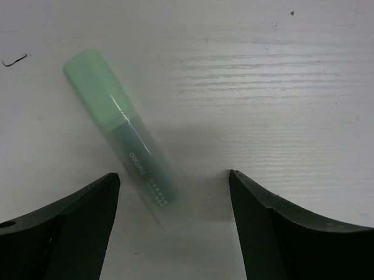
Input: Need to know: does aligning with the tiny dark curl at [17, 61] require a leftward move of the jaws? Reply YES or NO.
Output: YES
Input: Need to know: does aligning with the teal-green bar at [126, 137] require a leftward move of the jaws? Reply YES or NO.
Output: YES
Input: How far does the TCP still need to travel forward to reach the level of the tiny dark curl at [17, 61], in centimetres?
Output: 5.8 centimeters
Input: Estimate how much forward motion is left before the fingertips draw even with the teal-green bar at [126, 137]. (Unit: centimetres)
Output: 1.9 centimeters
